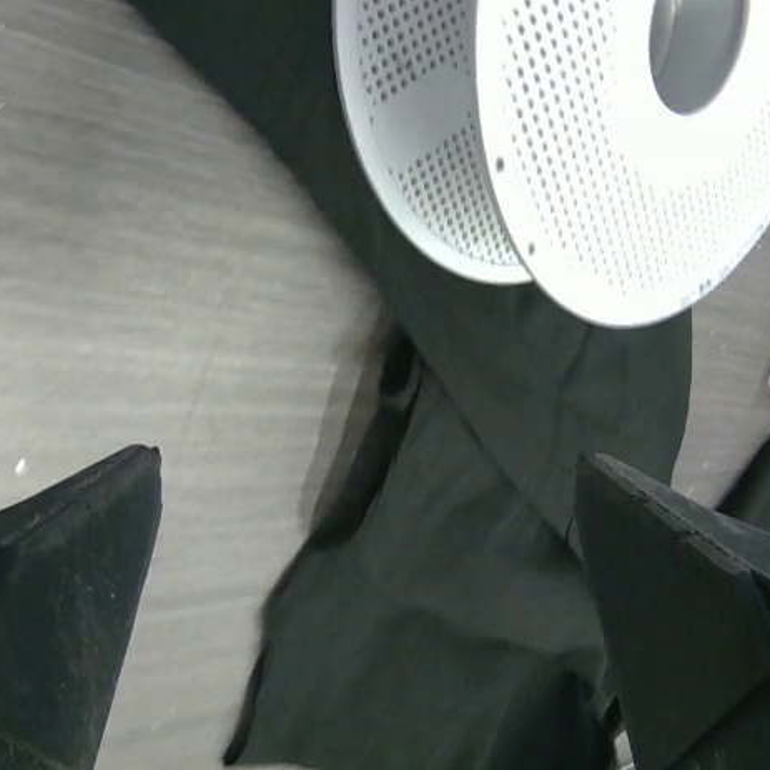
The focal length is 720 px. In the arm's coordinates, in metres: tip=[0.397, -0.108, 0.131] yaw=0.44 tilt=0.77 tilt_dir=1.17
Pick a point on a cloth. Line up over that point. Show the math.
Cloth: pixel (433, 661)
Where the gripper would land: (166, 322)
Gap right in the picture ≈ 0.113 m
Gap up in the picture ≈ -0.200 m
Picture right, in the arm's axes = (cos(yaw), sin(yaw)) = (cos(0.44), sin(0.44)) = (0.905, 0.426)
Picture up, in the arm's axes = (-sin(yaw), cos(yaw)) = (-0.426, 0.905)
Move = gap right · picture right + gap up · picture up = 0.113 · (0.905, 0.426) + (-0.200) · (-0.426, 0.905) = (0.187, -0.133) m
Goal = tip + move = (0.397, -0.108) + (0.187, -0.133) = (0.584, -0.241) m
Distance to move = √(0.187² + (-0.133)²) = 0.229 m
Lined up before moving (within 0.02 m)? 0.229 ≥ 0.02, so no
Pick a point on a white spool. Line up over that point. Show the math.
White spool: pixel (586, 167)
Where the gripper would land: (166, 322)
Gap right in the picture ≈ 0.105 m
Gap up in the picture ≈ 0.049 m
Picture right, in the arm's axes = (cos(yaw), sin(yaw)) = (cos(0.44), sin(0.44)) = (0.905, 0.426)
Picture up, in the arm's axes = (-sin(yaw), cos(yaw)) = (-0.426, 0.905)
Move = gap right · picture right + gap up · picture up = 0.105 · (0.905, 0.426) + 0.049 · (-0.426, 0.905) = (0.074, 0.089) m
Goal = tip + move = (0.397, -0.108) + (0.074, 0.089) = (0.471, -0.019) m
Distance to move = √(0.074² + 0.089²) = 0.116 m
Lined up before moving (within 0.02 m)? 0.116 ≥ 0.02, so no
